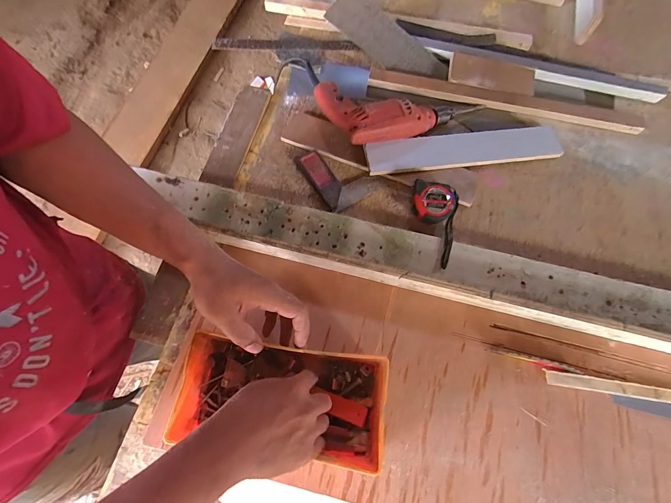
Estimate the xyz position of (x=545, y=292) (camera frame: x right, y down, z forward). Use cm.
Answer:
(32.2, 6.3, 49.6)

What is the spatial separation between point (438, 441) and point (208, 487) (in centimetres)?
28.6

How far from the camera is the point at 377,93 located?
26.04 inches

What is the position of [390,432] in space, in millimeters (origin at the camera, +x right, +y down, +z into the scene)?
(72, 238, 425)

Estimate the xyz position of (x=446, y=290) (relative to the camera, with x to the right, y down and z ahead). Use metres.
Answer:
(0.159, 0.055, 0.465)

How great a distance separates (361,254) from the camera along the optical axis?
0.508 metres

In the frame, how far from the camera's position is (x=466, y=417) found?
434mm

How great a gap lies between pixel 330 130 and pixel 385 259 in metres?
0.264

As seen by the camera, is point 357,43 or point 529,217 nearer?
point 529,217

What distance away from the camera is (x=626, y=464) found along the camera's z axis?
0.423 metres

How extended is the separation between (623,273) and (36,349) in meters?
0.780

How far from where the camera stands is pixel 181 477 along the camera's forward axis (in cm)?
26.8

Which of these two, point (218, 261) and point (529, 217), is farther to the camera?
point (529, 217)

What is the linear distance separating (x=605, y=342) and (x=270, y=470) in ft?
1.632

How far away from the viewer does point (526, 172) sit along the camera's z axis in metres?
0.593

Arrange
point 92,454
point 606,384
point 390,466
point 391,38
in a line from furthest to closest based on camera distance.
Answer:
point 391,38
point 92,454
point 606,384
point 390,466

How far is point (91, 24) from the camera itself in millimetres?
1830

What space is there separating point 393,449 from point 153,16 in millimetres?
2456

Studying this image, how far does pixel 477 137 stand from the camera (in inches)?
23.49

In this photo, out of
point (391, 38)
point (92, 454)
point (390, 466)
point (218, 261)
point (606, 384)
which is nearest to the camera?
point (218, 261)

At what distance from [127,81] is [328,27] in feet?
4.925

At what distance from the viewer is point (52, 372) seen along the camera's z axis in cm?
32.3
